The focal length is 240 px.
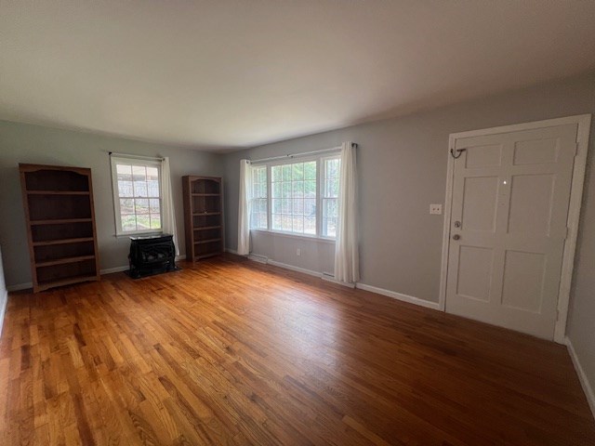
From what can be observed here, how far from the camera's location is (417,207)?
304 centimetres

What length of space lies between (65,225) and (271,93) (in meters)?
4.02

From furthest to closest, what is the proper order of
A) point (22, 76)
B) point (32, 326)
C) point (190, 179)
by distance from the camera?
1. point (190, 179)
2. point (32, 326)
3. point (22, 76)

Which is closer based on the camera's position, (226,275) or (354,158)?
(354,158)

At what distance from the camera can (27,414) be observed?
5.02 ft

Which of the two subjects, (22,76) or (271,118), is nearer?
(22,76)

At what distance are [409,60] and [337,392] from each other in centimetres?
249

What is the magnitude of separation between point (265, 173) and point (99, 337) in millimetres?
3659

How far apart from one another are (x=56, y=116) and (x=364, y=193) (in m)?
4.25

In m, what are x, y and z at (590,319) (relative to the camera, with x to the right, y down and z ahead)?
(2.17, 0.71, 1.79)

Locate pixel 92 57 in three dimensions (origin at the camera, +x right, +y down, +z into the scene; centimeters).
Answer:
(-152, -123, 181)

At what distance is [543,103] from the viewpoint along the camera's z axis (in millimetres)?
2238

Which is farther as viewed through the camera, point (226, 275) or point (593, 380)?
point (226, 275)

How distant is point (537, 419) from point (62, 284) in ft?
18.1

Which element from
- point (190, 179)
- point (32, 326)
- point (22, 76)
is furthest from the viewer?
point (190, 179)

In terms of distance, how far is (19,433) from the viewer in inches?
55.4

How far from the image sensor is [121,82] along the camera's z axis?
2209mm

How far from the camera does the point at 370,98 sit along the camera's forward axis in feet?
8.41

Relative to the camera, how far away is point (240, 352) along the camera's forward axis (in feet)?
7.07

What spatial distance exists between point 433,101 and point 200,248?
5142 millimetres

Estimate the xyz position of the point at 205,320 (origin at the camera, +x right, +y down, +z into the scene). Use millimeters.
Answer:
(-1033, 1095, 2738)

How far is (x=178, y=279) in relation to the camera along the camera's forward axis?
4133 millimetres

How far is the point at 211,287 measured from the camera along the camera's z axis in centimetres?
371
